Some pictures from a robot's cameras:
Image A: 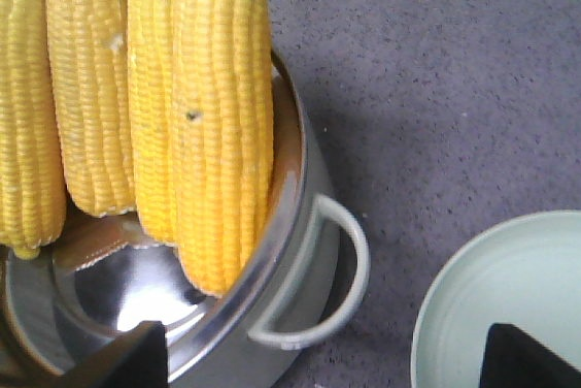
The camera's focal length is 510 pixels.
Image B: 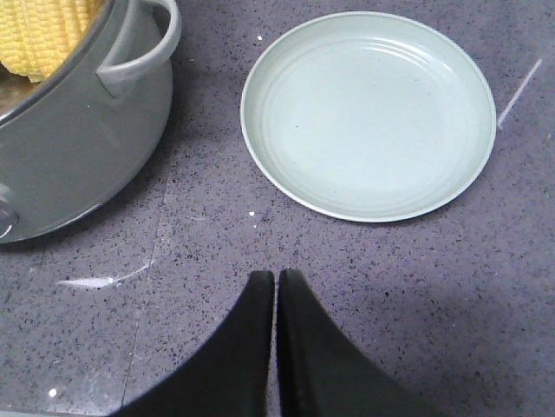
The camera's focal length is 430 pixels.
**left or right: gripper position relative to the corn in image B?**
right

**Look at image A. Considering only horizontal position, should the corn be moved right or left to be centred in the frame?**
right

